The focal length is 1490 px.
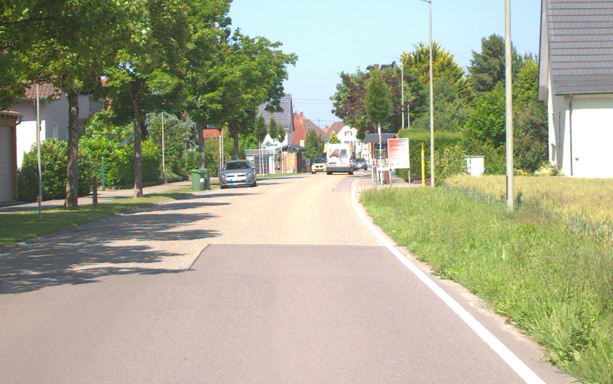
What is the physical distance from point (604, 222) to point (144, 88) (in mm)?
34387

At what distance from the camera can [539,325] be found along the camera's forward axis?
501 inches

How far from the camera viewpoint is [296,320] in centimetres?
1345

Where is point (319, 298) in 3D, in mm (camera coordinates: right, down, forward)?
(138, 1098, 15516)

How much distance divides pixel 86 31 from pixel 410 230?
31.5 feet

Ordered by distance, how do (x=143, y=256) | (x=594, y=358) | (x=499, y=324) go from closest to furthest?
1. (x=594, y=358)
2. (x=499, y=324)
3. (x=143, y=256)

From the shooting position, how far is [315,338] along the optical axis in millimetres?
12176

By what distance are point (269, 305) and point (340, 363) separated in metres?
4.08

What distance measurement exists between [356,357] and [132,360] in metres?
1.66

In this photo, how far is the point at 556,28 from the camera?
223 feet

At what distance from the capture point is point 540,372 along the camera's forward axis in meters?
10.4

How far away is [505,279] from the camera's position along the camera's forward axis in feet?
52.1

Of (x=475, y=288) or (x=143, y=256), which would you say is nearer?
(x=475, y=288)

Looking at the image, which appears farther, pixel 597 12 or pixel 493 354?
pixel 597 12

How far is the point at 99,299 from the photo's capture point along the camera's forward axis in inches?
607

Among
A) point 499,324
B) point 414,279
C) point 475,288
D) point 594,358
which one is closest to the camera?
point 594,358

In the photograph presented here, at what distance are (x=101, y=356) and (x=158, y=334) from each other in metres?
1.12

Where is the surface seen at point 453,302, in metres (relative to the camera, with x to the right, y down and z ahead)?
(1.49, 1.11, 15.03)

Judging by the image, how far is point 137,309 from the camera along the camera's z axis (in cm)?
1432

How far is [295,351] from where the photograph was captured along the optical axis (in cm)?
1146

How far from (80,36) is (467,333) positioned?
21178mm

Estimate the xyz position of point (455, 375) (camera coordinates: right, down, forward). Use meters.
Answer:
(1.03, 1.26, 10.32)

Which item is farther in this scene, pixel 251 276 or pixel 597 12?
pixel 597 12
